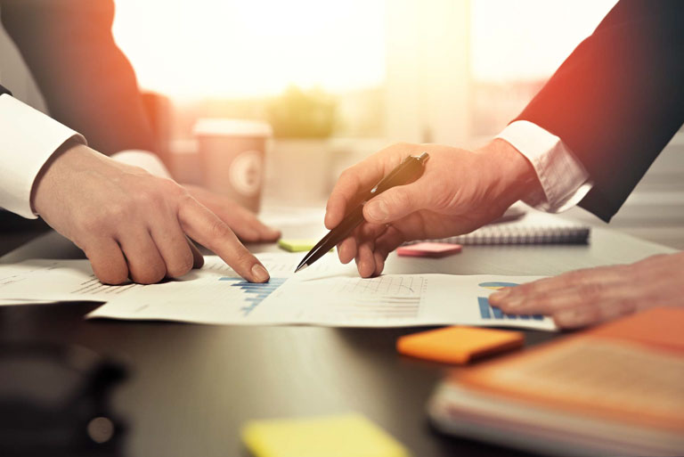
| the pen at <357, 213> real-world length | 134 mm |
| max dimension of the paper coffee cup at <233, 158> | 118 mm |
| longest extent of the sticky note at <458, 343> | 69 mm |
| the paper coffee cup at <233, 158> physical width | 83 mm |
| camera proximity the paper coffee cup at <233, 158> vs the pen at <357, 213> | the pen |
